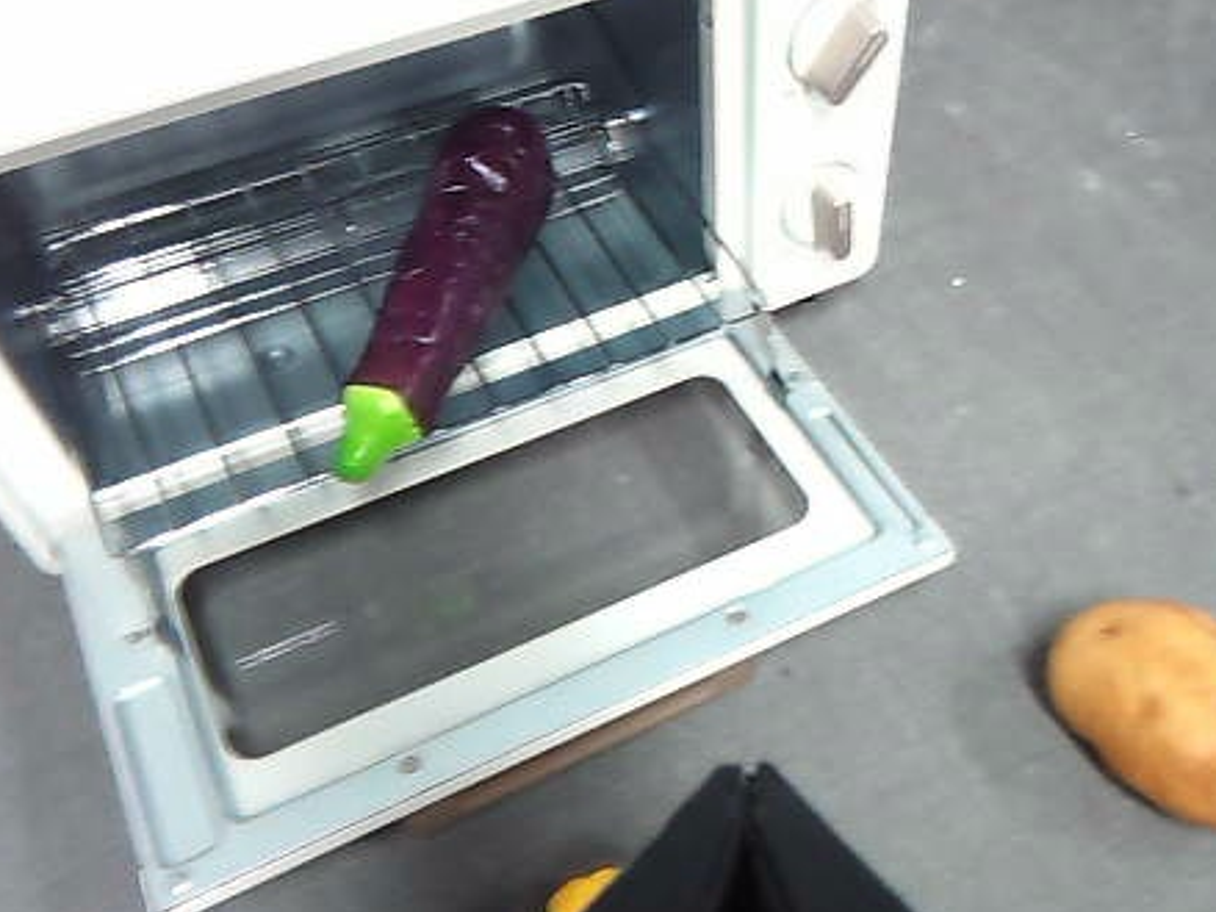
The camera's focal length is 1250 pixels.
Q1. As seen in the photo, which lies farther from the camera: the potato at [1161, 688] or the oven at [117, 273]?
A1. oven

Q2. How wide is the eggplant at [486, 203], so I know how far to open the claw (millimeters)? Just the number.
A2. 37

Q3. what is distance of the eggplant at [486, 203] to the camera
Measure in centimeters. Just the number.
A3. 48

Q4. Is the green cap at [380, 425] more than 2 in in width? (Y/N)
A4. N.

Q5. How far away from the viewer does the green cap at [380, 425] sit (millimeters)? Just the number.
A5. 429

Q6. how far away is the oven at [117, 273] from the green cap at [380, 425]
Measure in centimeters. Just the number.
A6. 20

